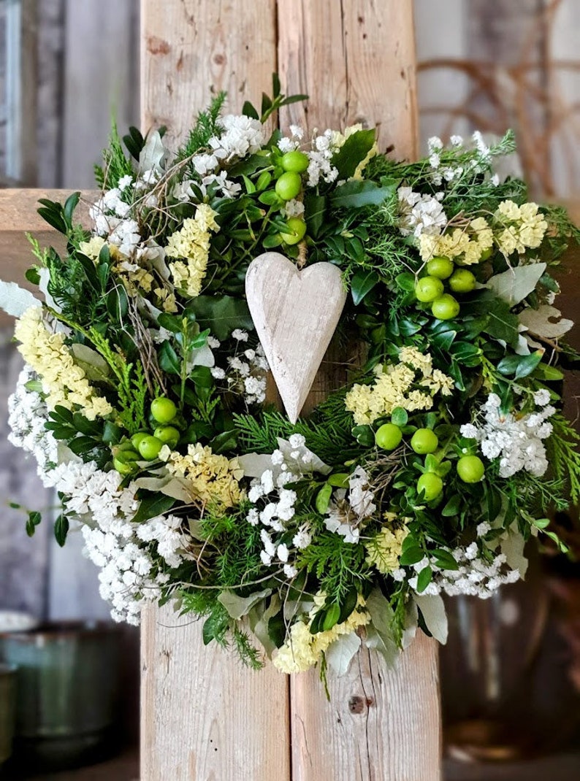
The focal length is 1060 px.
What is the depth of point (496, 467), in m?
0.635
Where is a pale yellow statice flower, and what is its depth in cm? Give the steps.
Location: (57, 367)
Endpoints: (20, 318), (95, 417)
Size in pixels = sqrt((95 - 20)**2 + (417 - 318)**2) = 124 px
Real size ~ 7.5 cm
Depth = focal length * real size / size in pixels = 1060 * 7.5 / 124 = 64.1 cm
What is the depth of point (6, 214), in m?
0.710
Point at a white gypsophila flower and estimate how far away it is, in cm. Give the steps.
Location: (466, 576)
Endpoints: (394, 579), (517, 571)
Size in pixels = sqrt((517 - 394)**2 + (579 - 571)**2) = 123 px
Real size ~ 7.7 cm
Depth = focal length * real size / size in pixels = 1060 * 7.7 / 123 = 66.4 cm
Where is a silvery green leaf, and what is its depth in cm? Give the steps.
Location: (380, 628)
Endpoints: (374, 589), (388, 666)
Size in pixels = sqrt((388 - 374)**2 + (666 - 589)**2) = 78 px
Real size ~ 5.0 cm
Depth = focal length * real size / size in pixels = 1060 * 5.0 / 78 = 67.9 cm
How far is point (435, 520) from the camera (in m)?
0.638
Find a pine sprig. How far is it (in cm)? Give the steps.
Location: (203, 128)
Endpoints: (177, 162), (225, 93)
Size in pixels = sqrt((225 - 177)**2 + (162 - 93)**2) = 84 px
Real size ~ 5.4 cm
Depth = focal length * real size / size in pixels = 1060 * 5.4 / 84 = 68.1 cm
